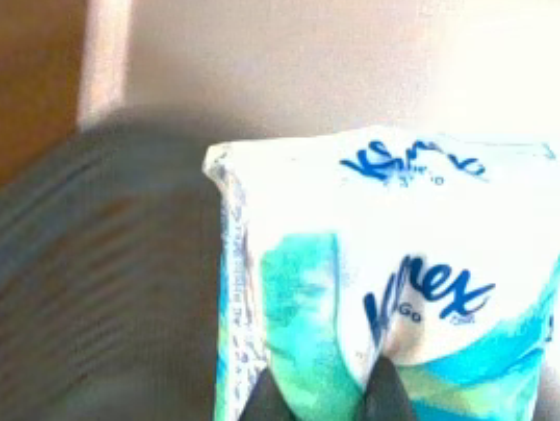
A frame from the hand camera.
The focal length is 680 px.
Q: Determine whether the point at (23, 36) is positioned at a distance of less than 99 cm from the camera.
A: Yep.
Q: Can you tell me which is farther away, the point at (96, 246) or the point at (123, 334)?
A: That would be the point at (123, 334).
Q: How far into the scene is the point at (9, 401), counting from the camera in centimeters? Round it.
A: Its depth is about 43 cm.
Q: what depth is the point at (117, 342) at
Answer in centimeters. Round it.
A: Close to 48 cm.
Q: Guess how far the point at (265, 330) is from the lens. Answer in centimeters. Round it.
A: It's roughly 9 cm from the lens.
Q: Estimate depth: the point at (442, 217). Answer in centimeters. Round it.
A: Roughly 9 cm.
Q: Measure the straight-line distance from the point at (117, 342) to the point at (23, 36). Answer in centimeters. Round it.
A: Roughly 24 cm in a straight line.
